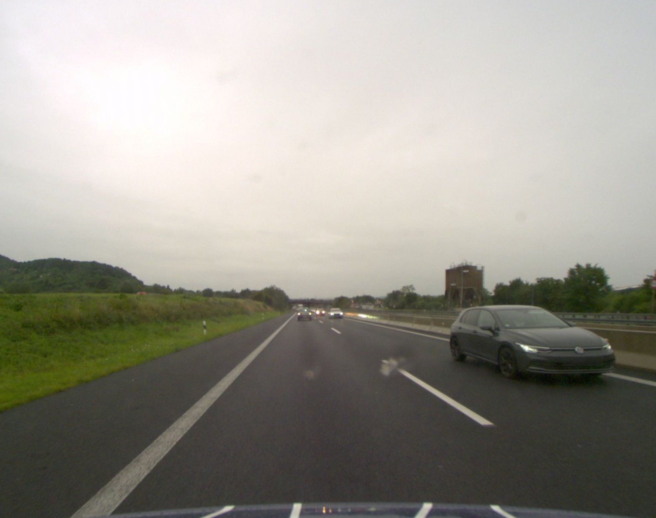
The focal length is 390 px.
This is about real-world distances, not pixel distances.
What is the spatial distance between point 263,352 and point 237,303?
161 ft

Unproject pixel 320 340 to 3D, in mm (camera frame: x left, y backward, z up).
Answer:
(439, -18761, -4018)

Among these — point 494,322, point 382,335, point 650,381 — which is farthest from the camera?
point 382,335

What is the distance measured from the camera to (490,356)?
852cm

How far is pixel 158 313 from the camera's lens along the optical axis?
2568cm

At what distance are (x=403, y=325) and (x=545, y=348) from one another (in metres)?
19.2

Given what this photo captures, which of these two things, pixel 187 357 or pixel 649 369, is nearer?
pixel 649 369

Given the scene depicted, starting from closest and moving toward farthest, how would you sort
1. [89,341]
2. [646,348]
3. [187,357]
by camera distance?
[646,348] < [187,357] < [89,341]

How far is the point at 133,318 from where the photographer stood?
21219 millimetres

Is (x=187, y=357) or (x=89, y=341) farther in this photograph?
(x=89, y=341)

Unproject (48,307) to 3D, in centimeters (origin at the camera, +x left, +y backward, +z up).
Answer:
(1376, -1776, -234)

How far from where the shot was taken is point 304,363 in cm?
1092

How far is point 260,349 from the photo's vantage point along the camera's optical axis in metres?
15.2

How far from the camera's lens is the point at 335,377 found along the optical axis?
8.80 meters

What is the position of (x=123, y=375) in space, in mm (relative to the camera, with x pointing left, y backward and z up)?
(5539, -9673, -3109)

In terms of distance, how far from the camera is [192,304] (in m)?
37.7

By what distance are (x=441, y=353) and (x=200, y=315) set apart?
28.9 m

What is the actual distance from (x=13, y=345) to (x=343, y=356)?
10922 millimetres

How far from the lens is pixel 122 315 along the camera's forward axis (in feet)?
65.5

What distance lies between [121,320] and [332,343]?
37.9 feet

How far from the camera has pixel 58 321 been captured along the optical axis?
48.1ft

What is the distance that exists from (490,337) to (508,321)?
217 cm
